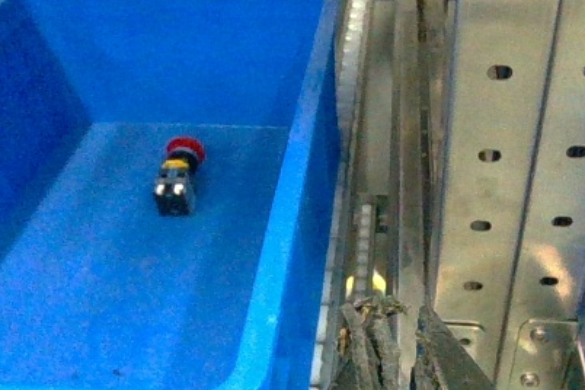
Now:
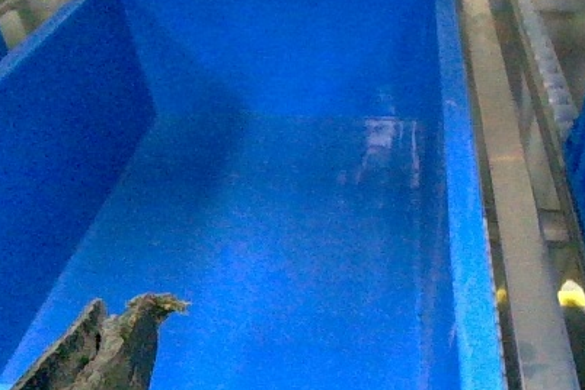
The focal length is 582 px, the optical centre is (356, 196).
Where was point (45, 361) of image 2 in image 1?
on the gripper
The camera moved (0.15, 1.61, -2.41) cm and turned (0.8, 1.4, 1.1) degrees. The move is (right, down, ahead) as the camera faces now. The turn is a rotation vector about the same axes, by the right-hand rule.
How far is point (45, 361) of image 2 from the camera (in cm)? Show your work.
In image 1: it moves with the camera, so can't triangulate
Depth by eye ≈ 7.8 cm
